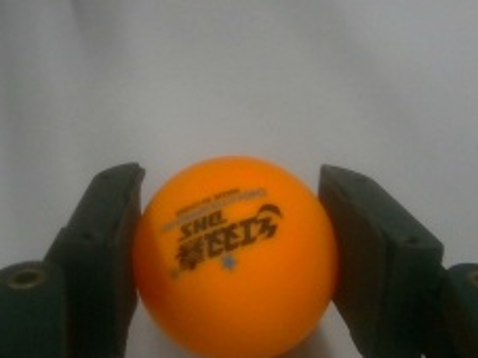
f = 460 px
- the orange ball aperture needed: 32 millimeters
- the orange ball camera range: 62 millimeters
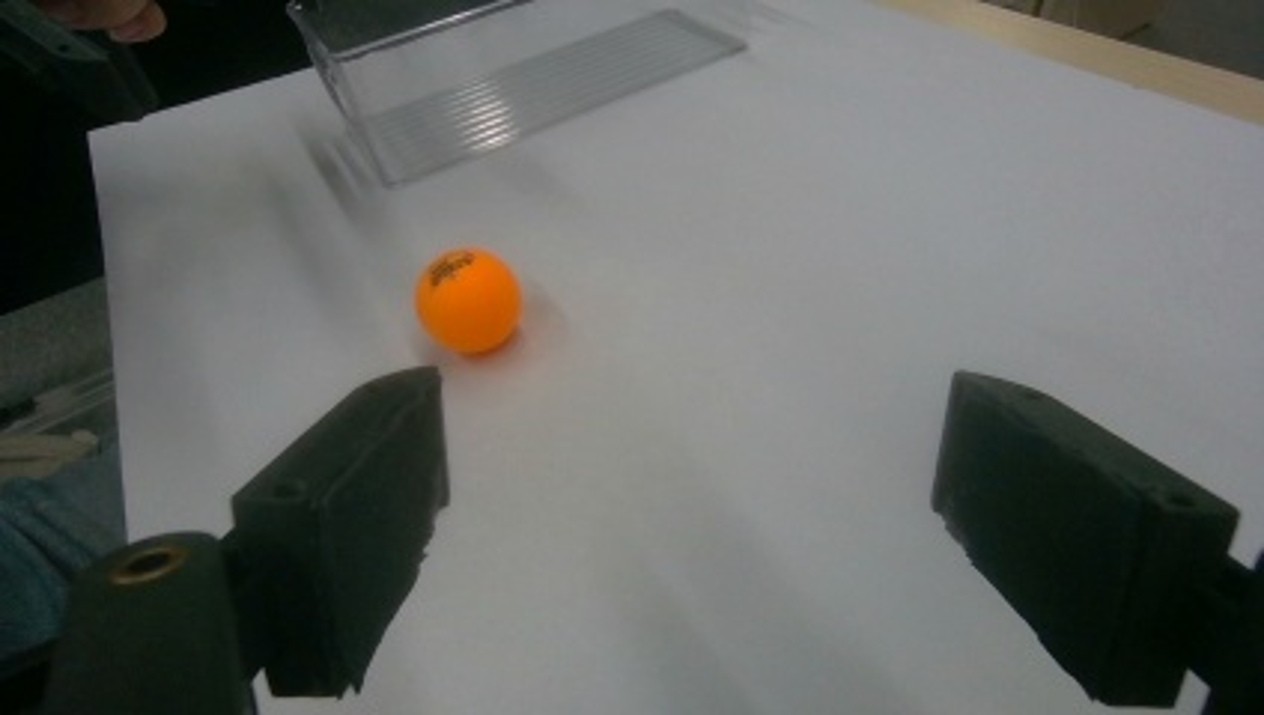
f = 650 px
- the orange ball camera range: 233 millimeters
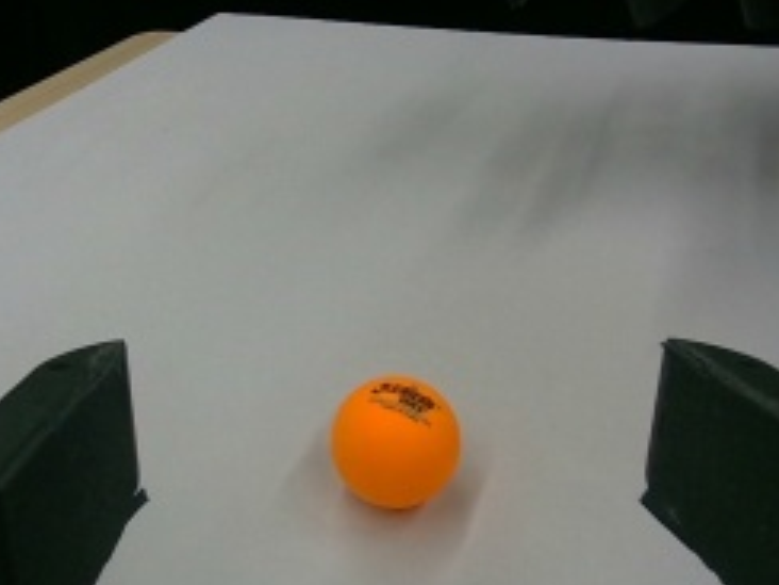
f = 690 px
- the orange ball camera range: 197 millimeters
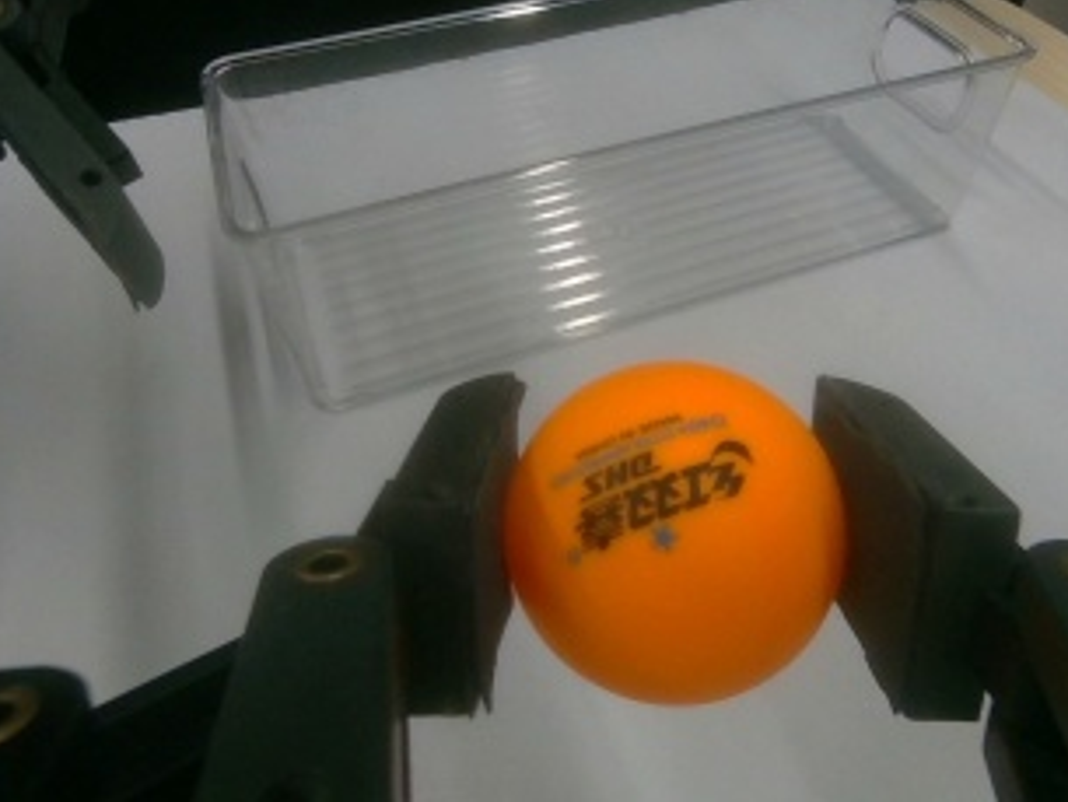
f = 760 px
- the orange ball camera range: 64 millimeters
